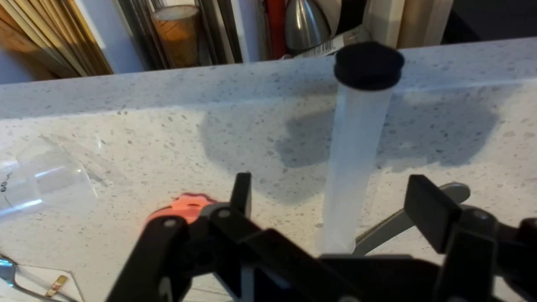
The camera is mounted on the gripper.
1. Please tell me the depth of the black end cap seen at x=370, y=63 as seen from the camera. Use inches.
Around 4.9 inches.
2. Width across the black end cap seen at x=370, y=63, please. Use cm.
Around 2.6 centimetres.
